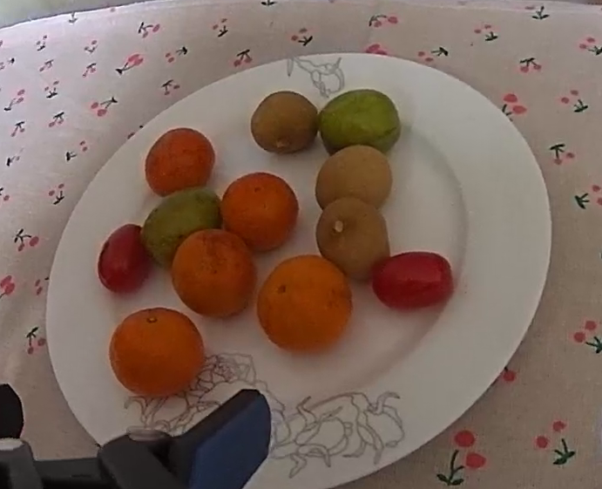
Question: Estimate depth: point column 485, row 90. I need it in cm.
Answer: Estimated at 28.6 cm.

Question: Would you say point column 318, row 402 is behind point column 302, row 91, depth-wise, from the camera's view?
Answer: No

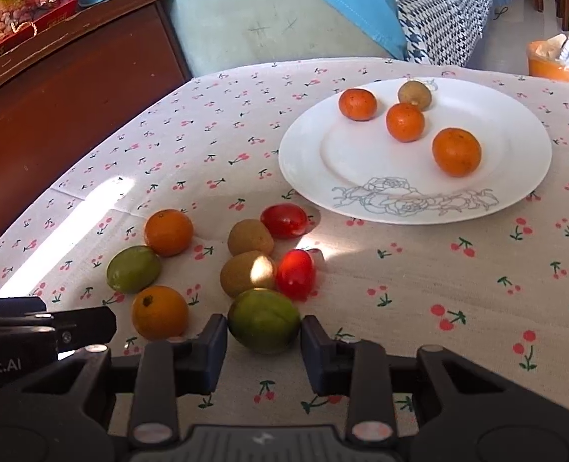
Question: Estimate depth: point column 198, row 405. I need it in cm.
Answer: Estimated at 15.8 cm.

Question: Would you say point column 73, row 52 is behind point column 440, row 113, depth-wise, from the camera's view?
Answer: Yes

